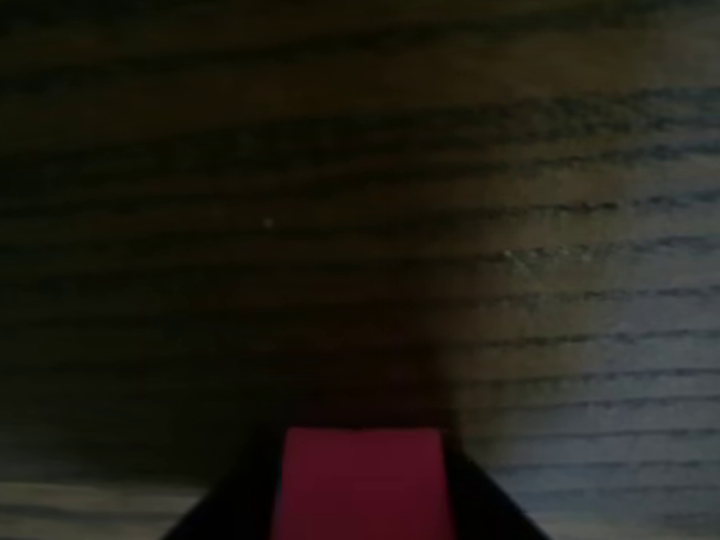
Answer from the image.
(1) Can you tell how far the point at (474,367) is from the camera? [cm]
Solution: 8.5cm
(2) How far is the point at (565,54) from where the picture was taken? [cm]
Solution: 6.5cm
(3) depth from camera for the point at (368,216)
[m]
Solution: 0.073m
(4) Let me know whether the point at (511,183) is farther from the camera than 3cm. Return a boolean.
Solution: true
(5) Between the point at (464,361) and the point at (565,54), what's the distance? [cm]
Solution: 4.5cm
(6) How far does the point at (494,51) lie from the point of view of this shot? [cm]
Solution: 6.5cm
